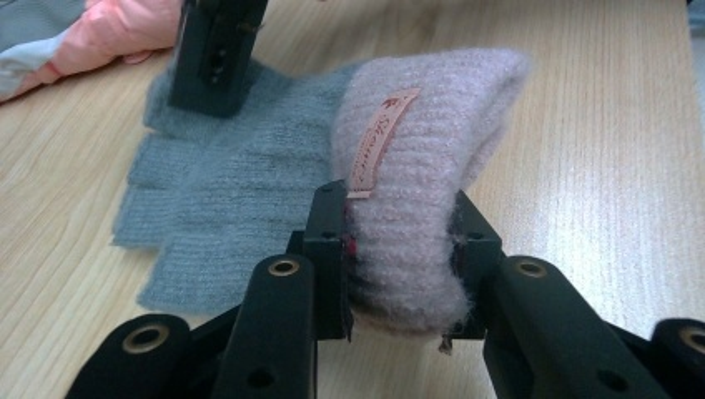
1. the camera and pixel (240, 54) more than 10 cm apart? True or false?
True
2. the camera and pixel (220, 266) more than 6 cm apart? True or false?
True
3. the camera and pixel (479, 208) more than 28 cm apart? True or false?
False
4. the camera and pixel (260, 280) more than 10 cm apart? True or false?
False
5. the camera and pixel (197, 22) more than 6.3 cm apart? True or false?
True
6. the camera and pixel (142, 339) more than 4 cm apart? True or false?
True
